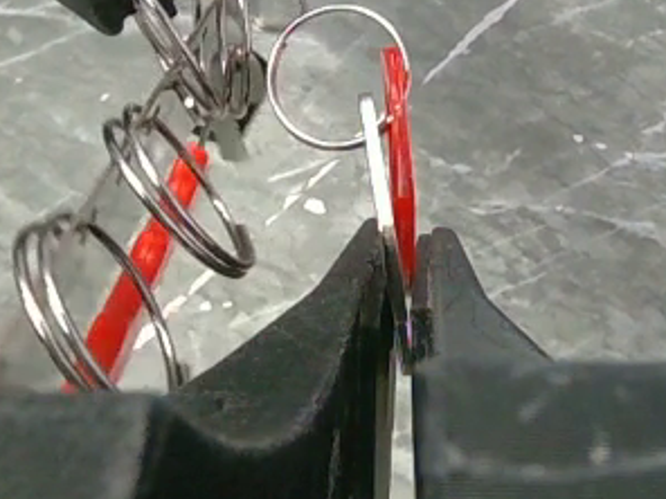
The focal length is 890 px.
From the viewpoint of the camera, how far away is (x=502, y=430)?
0.110 ft

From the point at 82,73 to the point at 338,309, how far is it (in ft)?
1.073

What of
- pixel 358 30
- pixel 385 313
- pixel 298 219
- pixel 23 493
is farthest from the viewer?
pixel 358 30

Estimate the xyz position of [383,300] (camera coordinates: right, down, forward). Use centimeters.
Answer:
(0.7, 0.6, 11.2)

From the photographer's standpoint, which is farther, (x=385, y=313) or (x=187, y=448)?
(x=385, y=313)

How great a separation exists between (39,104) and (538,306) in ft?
0.757

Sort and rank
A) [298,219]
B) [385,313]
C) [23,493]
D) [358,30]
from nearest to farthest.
1. [23,493]
2. [385,313]
3. [298,219]
4. [358,30]

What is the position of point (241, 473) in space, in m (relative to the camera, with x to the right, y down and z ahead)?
(-0.004, 0.011, 0.046)

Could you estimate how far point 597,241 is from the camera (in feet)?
1.224

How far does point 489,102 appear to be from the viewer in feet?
1.292

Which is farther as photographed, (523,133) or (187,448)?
(523,133)

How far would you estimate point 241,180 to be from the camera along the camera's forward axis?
0.384m

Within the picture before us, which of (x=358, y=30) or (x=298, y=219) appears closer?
(x=298, y=219)

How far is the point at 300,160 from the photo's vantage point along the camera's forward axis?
386mm

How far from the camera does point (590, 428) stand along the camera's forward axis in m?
0.033

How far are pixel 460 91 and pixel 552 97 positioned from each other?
4.3 cm

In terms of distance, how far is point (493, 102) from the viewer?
0.394 metres

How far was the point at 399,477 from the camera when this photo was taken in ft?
0.155

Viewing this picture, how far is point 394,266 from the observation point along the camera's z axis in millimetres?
123

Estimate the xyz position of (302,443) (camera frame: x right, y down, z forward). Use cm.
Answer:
(-0.1, 1.0, 4.9)

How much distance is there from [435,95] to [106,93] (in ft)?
0.474

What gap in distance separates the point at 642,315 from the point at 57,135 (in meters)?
0.259
